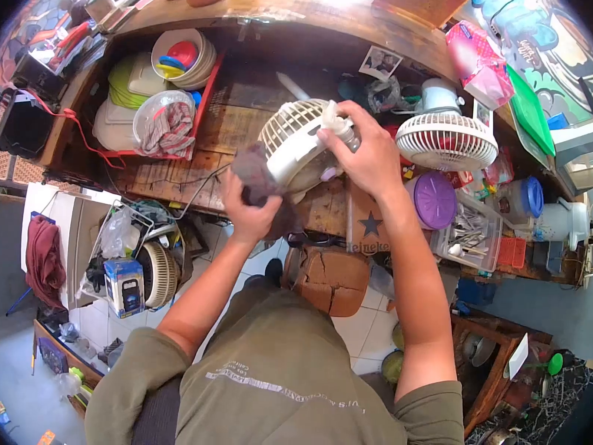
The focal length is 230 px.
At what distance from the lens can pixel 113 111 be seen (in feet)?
1.257

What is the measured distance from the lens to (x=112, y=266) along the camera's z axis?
0.539 meters

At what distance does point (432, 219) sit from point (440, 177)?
12.2cm

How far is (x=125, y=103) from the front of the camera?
39.3cm

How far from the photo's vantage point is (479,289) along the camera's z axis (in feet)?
4.239

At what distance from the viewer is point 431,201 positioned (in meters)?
0.479

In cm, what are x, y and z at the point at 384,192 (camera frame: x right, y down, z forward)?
(11.8, -4.0, 28.7)

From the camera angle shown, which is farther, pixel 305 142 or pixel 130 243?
pixel 130 243

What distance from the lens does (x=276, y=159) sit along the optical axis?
13.36 inches

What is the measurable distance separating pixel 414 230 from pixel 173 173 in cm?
57.5

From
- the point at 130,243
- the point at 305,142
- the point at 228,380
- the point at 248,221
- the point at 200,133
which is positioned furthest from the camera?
the point at 130,243

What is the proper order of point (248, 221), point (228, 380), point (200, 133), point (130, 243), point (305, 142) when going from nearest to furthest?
point (228, 380) → point (305, 142) → point (248, 221) → point (200, 133) → point (130, 243)

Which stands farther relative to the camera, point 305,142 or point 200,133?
point 200,133

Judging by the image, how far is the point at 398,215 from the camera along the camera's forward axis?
0.284 meters

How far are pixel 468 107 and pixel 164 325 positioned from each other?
0.732 m

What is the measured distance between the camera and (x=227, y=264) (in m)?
0.365

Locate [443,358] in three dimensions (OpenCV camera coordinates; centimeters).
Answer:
(21.3, 19.2, 23.2)

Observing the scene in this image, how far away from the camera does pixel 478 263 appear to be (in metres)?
0.593

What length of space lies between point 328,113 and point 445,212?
0.409 meters

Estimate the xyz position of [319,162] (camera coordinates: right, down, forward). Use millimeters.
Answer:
(43, -111, 410)

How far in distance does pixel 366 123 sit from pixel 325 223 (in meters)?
0.327

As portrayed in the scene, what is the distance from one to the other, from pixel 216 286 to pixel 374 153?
0.318 m
